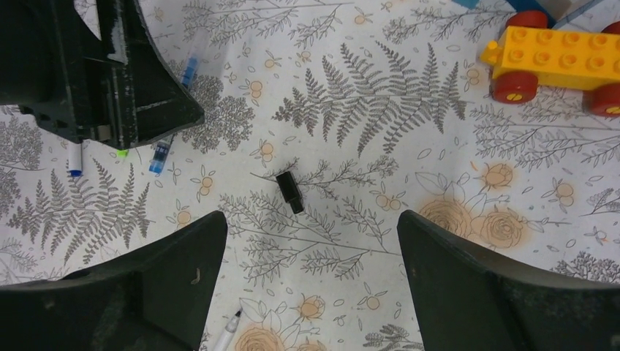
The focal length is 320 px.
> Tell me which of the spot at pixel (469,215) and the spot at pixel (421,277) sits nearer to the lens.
the spot at pixel (421,277)
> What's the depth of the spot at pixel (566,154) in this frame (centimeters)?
about 22.9 cm
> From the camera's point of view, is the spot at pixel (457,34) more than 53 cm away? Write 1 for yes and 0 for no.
0
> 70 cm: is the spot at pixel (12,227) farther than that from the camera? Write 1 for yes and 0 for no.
0
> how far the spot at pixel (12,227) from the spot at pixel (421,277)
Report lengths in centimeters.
about 38.7 cm
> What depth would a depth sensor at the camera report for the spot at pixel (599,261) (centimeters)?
about 21.4 cm
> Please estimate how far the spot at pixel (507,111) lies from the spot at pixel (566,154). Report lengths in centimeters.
about 5.1 cm
